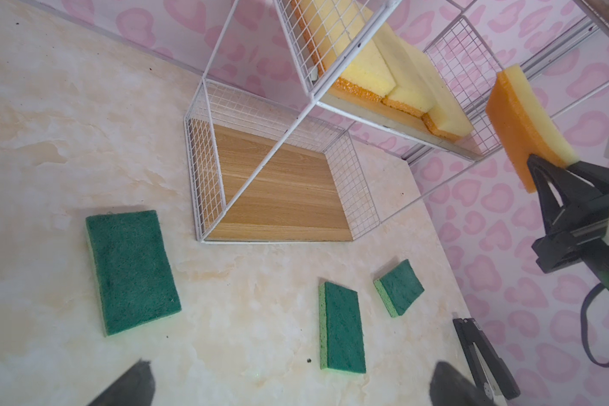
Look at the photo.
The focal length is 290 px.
### If the camera rolled a half turn around its lens axis, which side of the image would the yellow sponge near (x=521, y=121) be on, right or left?
left

### After mirroring the image top-to-bottom, is the yellow sponge near (x=521, y=121) on the left or right side?
right

### Treating the picture as a map oriented with north at the top, which is further south: the yellow sponge near (x=521, y=121) or the dark green sponge near (x=341, y=327)?
the dark green sponge

